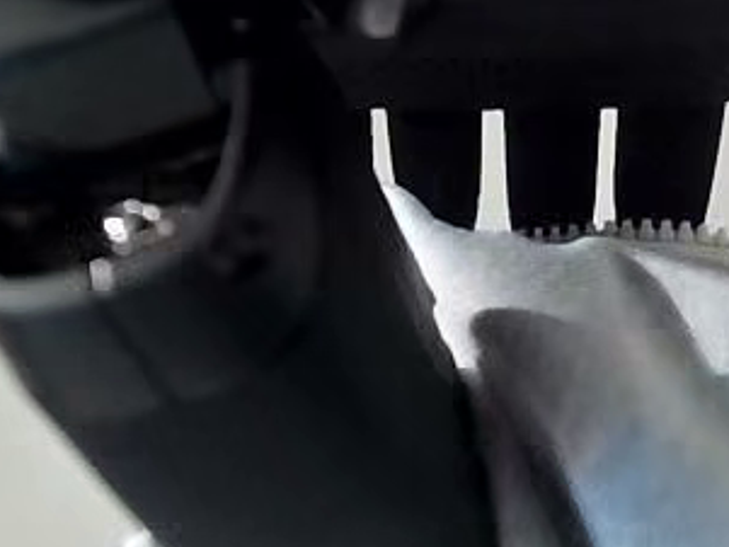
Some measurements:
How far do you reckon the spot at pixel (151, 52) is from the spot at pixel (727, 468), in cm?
7.8 cm.
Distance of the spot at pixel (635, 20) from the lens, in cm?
6.2 cm.
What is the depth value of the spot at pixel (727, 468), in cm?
8.4 cm.
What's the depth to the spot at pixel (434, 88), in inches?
2.9 in.
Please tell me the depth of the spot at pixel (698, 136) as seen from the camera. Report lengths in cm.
12.2 cm.
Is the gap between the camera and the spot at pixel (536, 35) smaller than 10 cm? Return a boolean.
True
